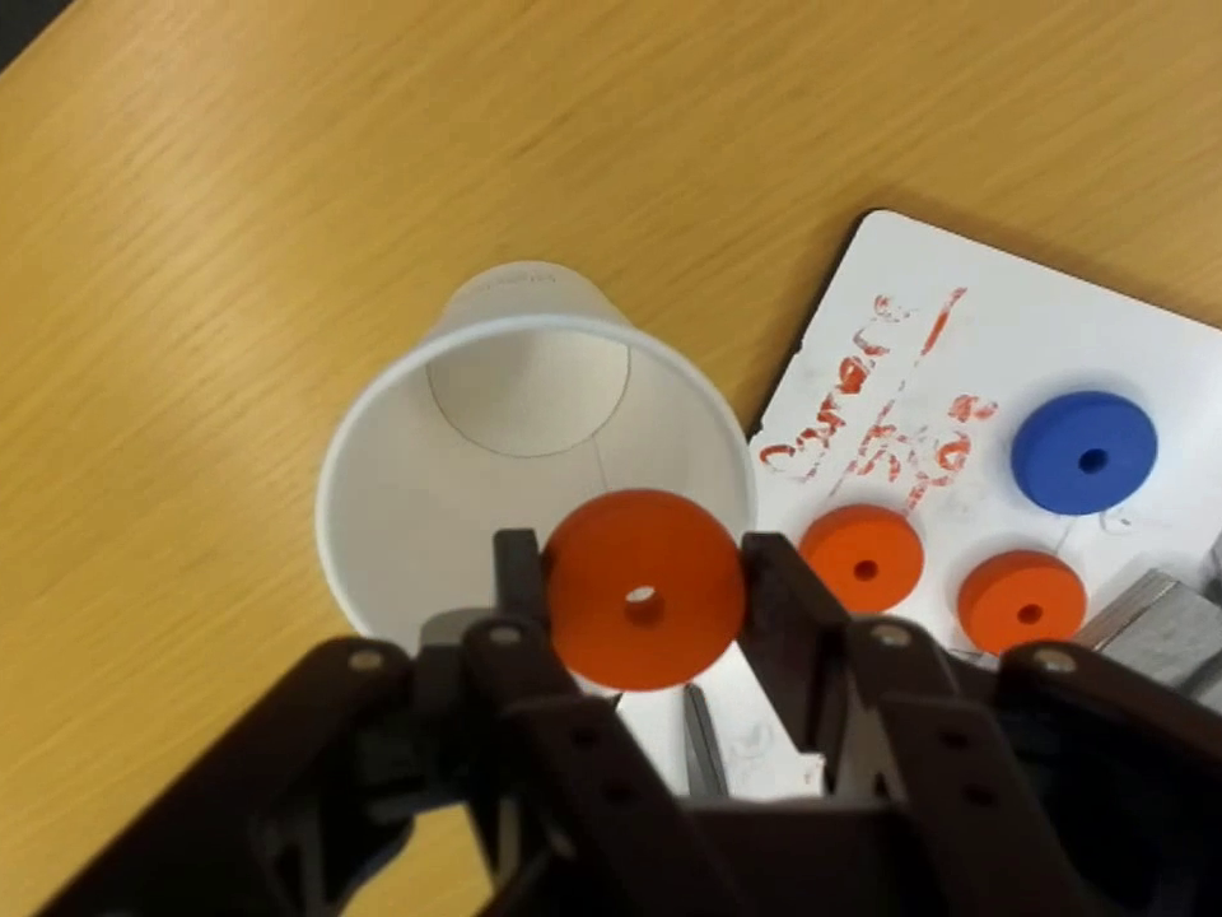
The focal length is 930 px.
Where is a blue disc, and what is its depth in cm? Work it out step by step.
Pixel: (1068, 447)
Edge pixels: (1084, 391), (1084, 515)
Span in pixels = 515 - 391 = 124 px
Physical span: about 3.7 cm
Distance = focal length * physical span / span in pixels = 930 * 3.7 / 124 = 27.8 cm
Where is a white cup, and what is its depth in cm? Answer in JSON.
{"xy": [419, 510], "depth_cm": 23.7}
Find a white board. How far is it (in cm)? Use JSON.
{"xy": [1004, 306], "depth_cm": 26.4}
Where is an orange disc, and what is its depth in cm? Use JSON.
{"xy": [642, 541], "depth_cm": 16.1}
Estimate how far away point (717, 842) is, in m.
0.090
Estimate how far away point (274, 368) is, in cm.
29.3
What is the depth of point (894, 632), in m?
0.126
